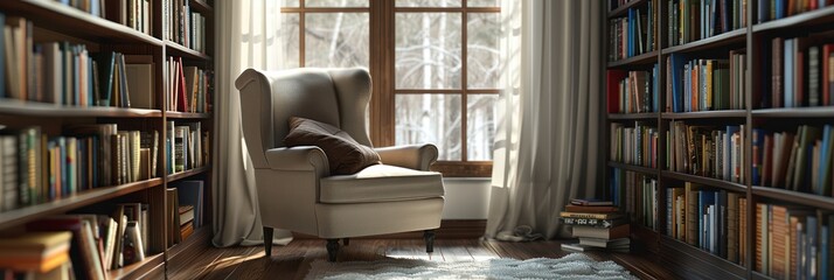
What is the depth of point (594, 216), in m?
4.55
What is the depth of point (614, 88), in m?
4.96
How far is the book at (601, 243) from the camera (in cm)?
453.5
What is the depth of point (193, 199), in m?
4.66
